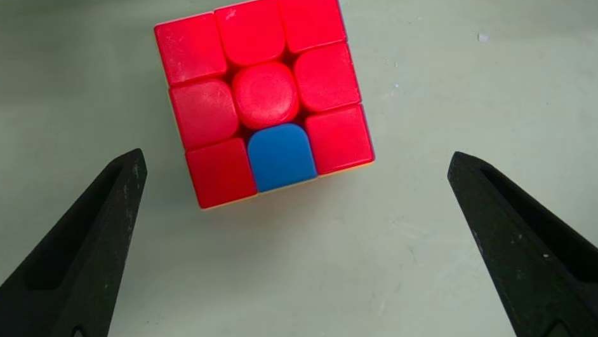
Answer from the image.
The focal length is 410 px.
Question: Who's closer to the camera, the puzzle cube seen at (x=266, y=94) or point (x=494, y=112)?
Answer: the puzzle cube seen at (x=266, y=94)

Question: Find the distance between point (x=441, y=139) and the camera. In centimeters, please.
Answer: It's about 18.9 cm away.

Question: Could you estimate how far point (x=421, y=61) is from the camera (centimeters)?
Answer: 18.7 cm, roughly.

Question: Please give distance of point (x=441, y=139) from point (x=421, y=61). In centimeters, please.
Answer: Somewhere around 3.6 cm.

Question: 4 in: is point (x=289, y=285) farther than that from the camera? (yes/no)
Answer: yes

